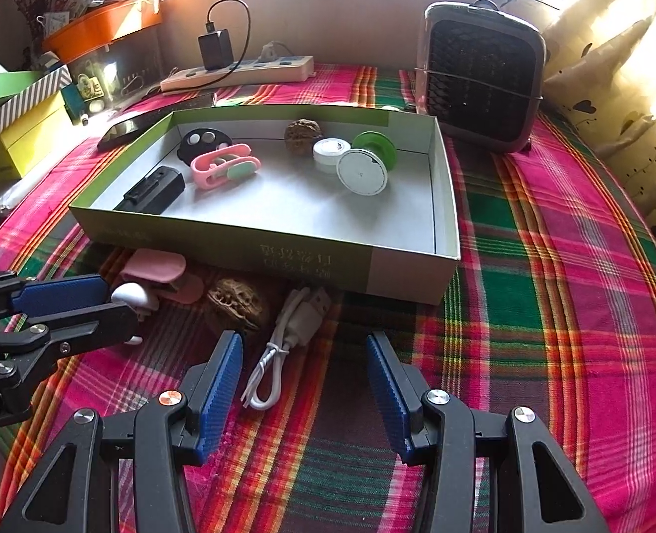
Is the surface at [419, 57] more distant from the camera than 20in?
no
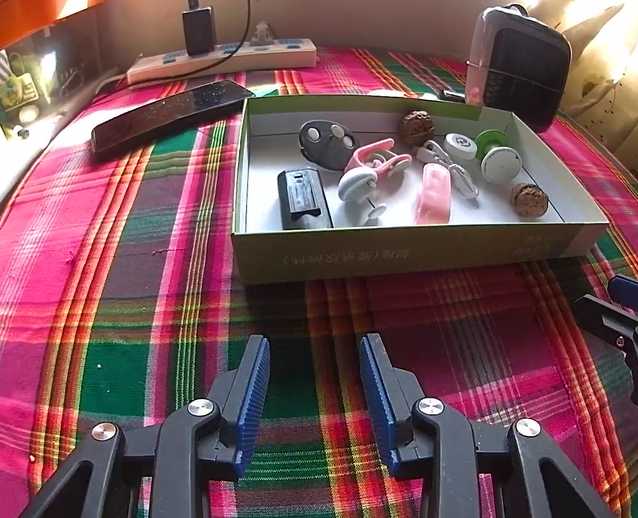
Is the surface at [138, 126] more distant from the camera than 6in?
yes
